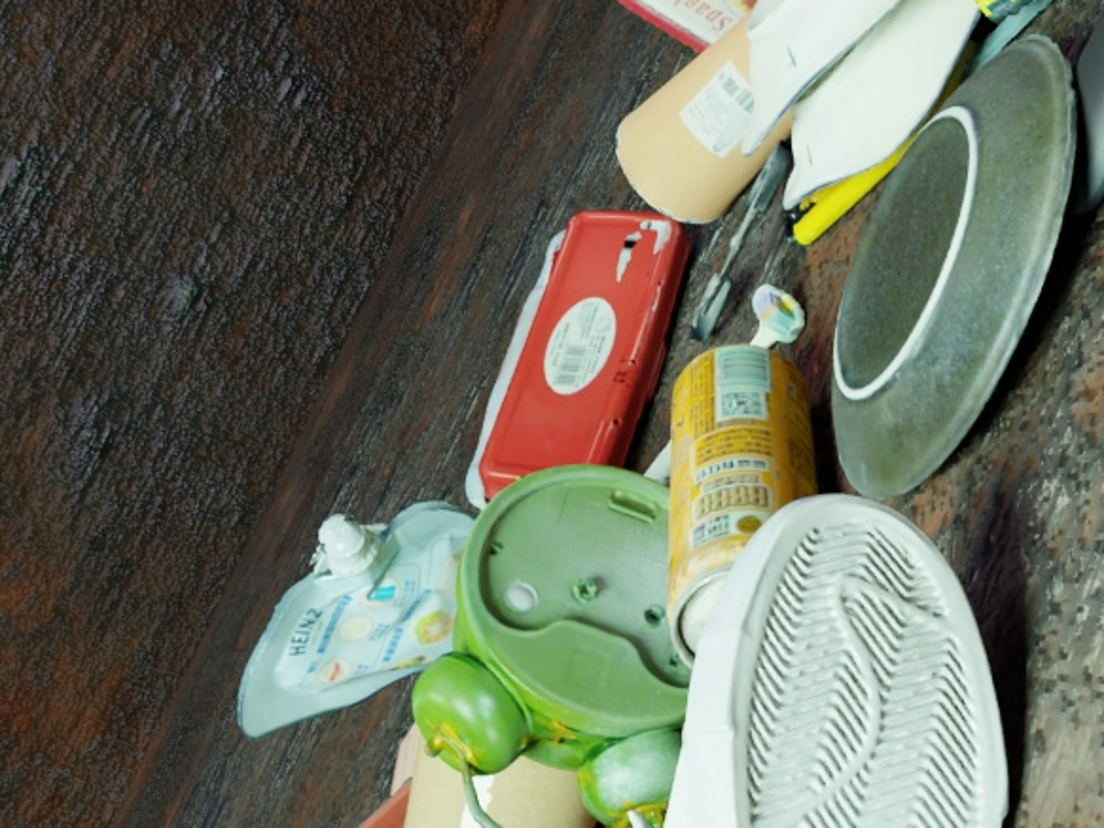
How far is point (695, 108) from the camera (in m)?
0.91
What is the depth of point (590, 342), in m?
0.95
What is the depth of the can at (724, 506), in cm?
66.8
